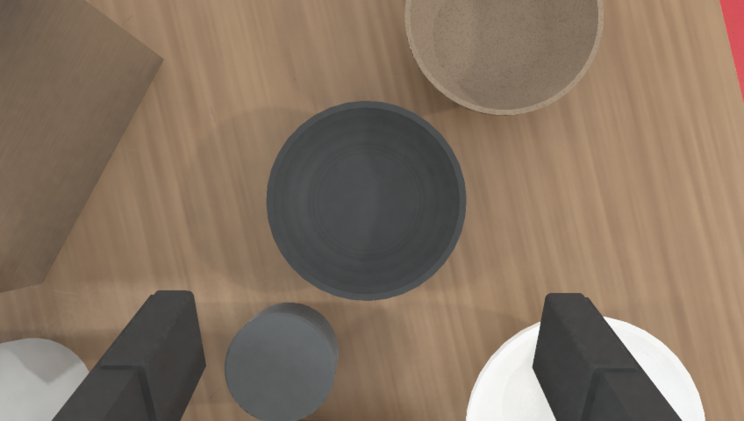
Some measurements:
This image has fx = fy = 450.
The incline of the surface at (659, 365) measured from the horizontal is 69°.
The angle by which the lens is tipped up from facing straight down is 0°.
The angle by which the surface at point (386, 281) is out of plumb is 33°.
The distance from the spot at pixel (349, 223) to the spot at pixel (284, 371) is 2.9 inches.
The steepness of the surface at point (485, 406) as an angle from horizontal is 46°.
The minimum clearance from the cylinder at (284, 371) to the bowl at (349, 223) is 0.5 inches.
